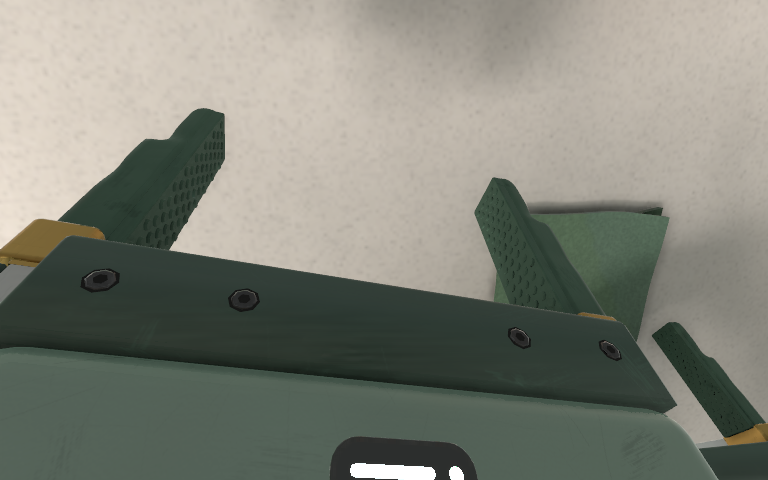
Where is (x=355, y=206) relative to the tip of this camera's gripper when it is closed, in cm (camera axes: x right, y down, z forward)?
(-1.0, 0.8, 8.7)

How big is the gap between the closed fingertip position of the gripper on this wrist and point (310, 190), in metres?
0.089

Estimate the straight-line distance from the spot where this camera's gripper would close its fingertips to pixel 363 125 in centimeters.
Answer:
8.6

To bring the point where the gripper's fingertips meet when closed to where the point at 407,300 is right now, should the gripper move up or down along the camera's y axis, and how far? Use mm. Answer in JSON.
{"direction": "down", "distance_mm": 41}

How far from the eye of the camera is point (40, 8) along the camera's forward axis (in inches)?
7.32

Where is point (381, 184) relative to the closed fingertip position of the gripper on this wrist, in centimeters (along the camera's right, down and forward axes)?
(0.7, -0.7, 8.6)

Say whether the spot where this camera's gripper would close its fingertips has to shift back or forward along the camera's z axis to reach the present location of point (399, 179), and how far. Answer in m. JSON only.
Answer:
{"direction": "forward", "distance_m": 0.087}

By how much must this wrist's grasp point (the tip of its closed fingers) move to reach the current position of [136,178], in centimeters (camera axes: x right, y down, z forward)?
(-5.5, 1.4, -5.8)

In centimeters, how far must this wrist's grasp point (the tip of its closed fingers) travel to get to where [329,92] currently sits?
9.3

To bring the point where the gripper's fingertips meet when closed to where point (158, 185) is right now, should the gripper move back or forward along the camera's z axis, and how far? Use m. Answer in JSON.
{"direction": "back", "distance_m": 0.057}

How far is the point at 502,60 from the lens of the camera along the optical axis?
0.227m

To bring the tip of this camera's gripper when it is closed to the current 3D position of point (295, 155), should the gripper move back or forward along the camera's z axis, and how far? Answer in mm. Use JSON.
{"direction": "forward", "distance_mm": 74}

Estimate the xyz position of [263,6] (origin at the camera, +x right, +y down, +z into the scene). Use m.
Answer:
(-0.067, -0.130, 0.200)

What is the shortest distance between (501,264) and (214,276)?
0.104 meters

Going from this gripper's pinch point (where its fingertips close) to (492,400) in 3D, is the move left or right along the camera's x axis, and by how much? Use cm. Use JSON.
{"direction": "right", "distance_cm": 2.6}

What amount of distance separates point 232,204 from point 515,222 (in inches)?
6.77

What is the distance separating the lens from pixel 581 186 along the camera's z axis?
257mm

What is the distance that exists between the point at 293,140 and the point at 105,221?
154 mm

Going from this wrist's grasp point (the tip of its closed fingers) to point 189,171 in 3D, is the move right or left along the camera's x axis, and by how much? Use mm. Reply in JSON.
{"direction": "left", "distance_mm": 49}

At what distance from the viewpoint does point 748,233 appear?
11.41 inches
